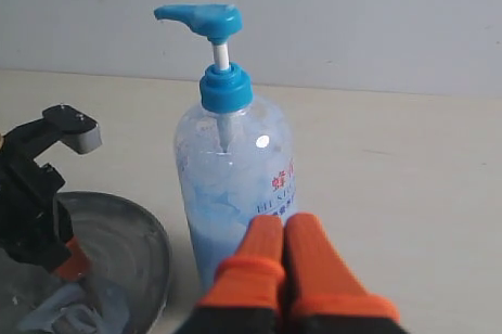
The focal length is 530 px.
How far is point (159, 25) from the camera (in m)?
0.770
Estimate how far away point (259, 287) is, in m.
0.086
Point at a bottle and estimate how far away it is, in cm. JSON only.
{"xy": [233, 141], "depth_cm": 36.2}
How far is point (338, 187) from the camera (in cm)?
58.4
